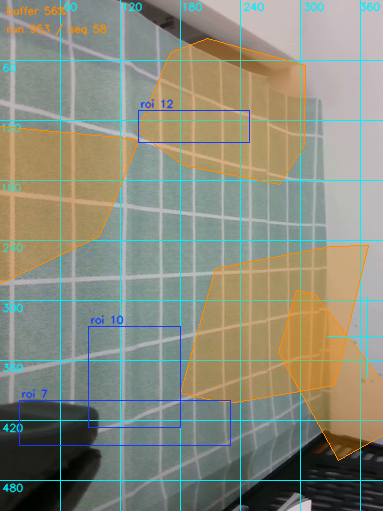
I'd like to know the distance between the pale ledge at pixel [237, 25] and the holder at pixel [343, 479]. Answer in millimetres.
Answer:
438 millimeters
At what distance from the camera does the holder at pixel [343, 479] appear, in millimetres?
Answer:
476 millimeters
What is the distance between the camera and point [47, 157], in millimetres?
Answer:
292 millimeters
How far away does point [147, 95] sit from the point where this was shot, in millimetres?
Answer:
360 millimeters
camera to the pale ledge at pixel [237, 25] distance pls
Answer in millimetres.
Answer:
439 millimeters
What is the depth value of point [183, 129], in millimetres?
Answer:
390 millimeters
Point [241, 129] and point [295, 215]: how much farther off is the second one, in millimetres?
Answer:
78 millimeters
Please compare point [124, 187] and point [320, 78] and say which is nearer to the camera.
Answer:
point [124, 187]
